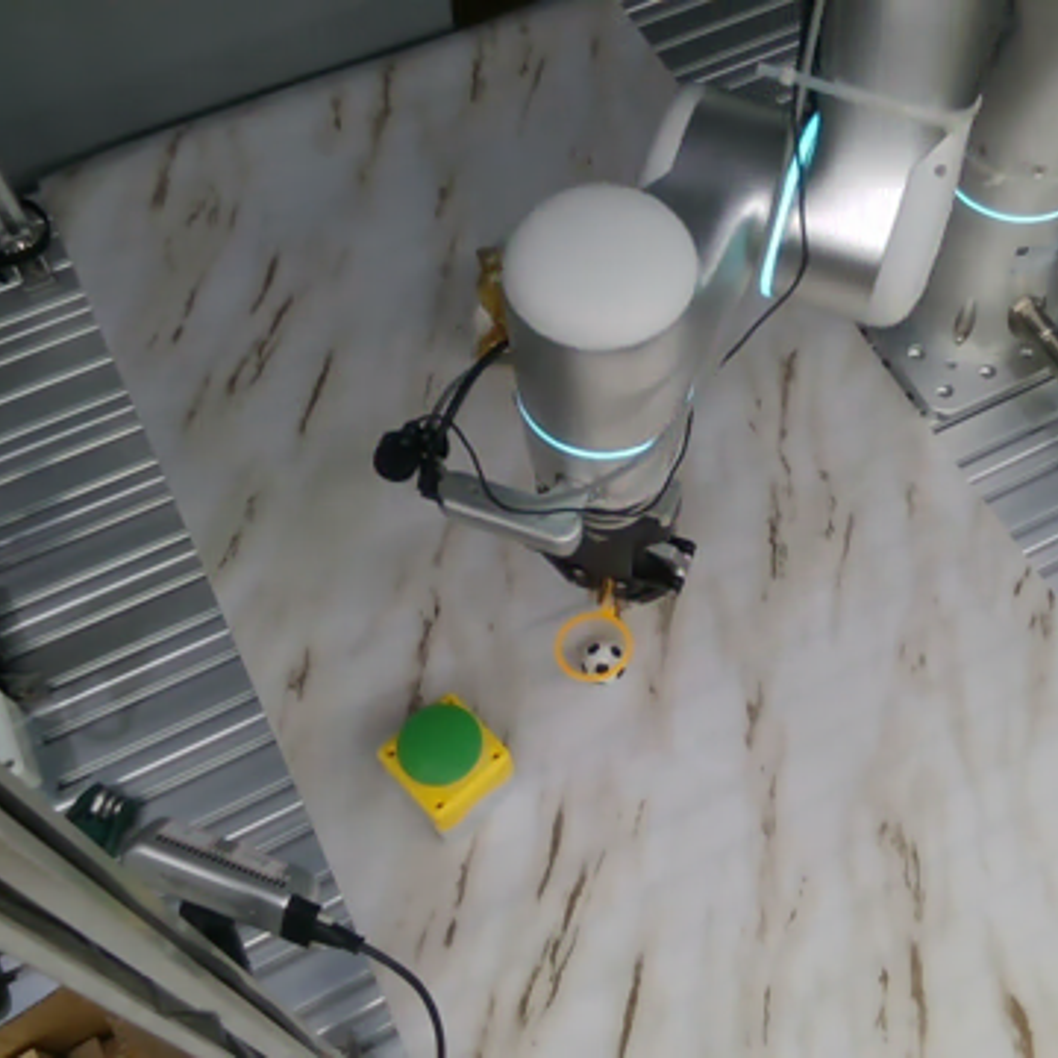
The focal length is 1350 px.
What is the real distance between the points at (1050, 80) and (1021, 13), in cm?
5.4
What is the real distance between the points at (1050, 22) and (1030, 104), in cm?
7.6
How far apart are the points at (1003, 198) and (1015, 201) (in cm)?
1.0
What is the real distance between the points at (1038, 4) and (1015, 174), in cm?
15.4
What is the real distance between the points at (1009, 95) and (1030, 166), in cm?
6.4
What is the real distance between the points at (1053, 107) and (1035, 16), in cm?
7.6
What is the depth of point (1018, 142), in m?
1.02
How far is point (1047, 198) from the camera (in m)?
1.07
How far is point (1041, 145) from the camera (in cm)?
101.7
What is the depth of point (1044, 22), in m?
0.93
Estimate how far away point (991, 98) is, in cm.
100.8
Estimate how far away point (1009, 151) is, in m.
1.03
